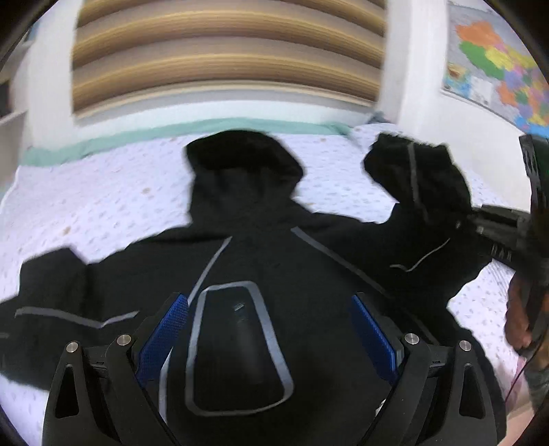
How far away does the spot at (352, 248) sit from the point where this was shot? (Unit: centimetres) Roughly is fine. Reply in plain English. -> The spot at (352, 248) sits 37 cm from the camera.
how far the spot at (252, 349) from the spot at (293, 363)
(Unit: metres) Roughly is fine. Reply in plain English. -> A straight line from the spot at (252, 349) to the spot at (293, 363) would be 0.05 m long.
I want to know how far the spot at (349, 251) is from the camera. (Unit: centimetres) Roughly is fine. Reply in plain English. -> The estimated depth of the spot at (349, 251) from the camera is 36 cm.
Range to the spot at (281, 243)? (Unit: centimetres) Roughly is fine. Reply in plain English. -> From the lens, the spot at (281, 243) is about 36 cm away.
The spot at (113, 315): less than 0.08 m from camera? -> no
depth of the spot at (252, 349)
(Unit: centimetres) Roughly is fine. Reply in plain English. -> The camera is separated from the spot at (252, 349) by 22 cm.
